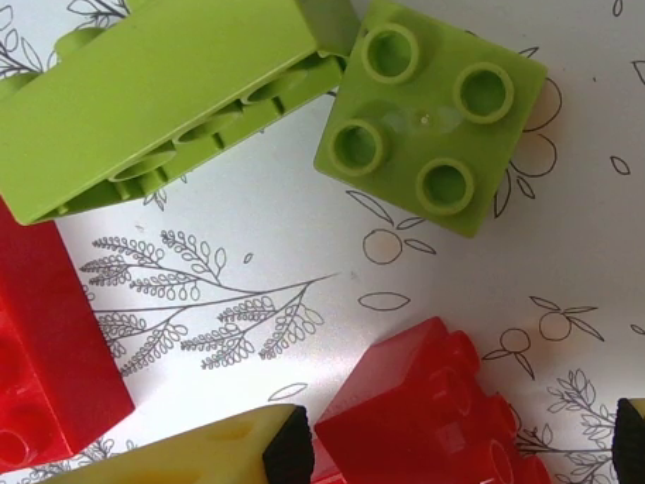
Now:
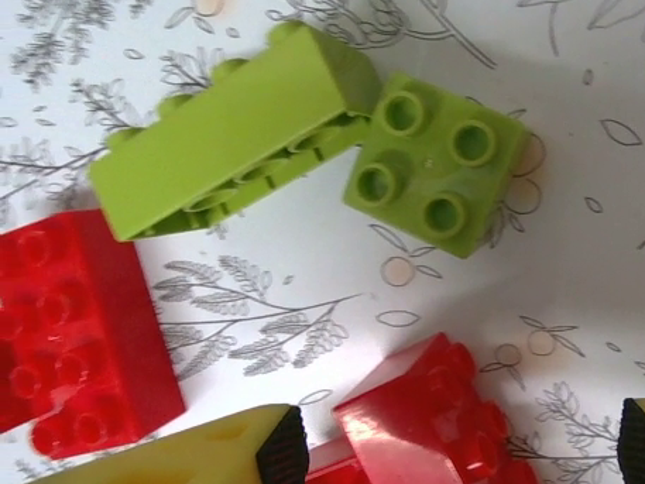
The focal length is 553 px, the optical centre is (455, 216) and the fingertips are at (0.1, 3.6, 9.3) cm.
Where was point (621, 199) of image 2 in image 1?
out of view
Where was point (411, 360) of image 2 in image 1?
[407, 357]
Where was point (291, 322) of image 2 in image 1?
[254, 307]
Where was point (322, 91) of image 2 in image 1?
[284, 23]
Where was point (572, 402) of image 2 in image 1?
[588, 391]
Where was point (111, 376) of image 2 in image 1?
[31, 382]
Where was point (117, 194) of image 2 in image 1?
[15, 162]
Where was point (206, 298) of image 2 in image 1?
[148, 281]
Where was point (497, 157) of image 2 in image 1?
[514, 111]
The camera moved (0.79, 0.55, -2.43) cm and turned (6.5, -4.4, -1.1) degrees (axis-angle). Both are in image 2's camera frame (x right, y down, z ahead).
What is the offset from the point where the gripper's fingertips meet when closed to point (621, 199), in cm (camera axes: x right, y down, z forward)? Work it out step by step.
In image 1: out of view, so can't triangulate
Depth by eye ≈ 12.8 cm
Right of the camera = (x - centre x) × depth / focal length = (621 - 455) × 12.8 / 553 = 3.8 cm
Down from the camera = (y - centre y) × depth / focal length = (199 - 216) × 12.8 / 553 = -0.4 cm
Offset = (right, down, depth) - fingertips = (3.8, -0.4, 12.8) - (0.1, 3.6, 9.3) = (3.7, -4.0, 3.5) cm
Between the fingers? no
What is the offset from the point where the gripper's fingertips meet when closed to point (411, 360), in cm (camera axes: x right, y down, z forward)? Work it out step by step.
In image 1: (407, 357)
Lens distortion: small
With the camera's turn undone = (407, 357) rotated by (-6.5, 4.4, 1.1) degrees = (445, 425)
Shift in y = 425 - 360 = 65 px
Pixels from centre = 425 - 216 = 209 px
Depth = (focal length × move down - pixels from centre × move ahead) / shift = (553 × 0.55 - 209 × (-2.43)) / 65 = (304.15 - (-507.87)) / 65 = 812.02 / 65 = 12.5 cm
Right of the camera = (x - centre x) × depth / focal length = (411 - 455) × 12.5 / 553 = -1.0 cm
Down from the camera = (y - centre y) × depth / focal length = (360 - 216) × 12.5 / 553 = 3.3 cm
Offset = (right, down, depth) - fingertips = (-1.0, 3.3, 12.5) - (0.1, 3.6, 9.3) = (-1.1, -0.3, 3.2) cm
Between the fingers? no
